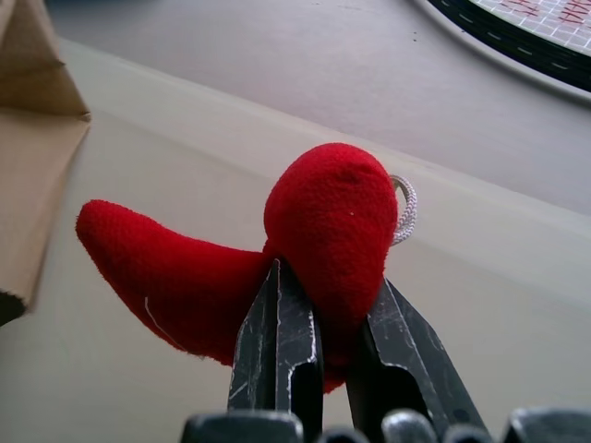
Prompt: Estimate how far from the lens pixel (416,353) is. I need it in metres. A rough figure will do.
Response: 0.06 metres

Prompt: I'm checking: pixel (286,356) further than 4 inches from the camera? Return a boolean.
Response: false

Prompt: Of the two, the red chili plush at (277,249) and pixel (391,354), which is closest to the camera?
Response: pixel (391,354)

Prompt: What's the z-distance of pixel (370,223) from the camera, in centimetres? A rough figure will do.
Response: 7 centimetres

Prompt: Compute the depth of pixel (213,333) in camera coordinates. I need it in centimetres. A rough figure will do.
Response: 9 centimetres

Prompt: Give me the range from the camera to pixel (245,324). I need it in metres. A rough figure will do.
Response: 0.07 metres

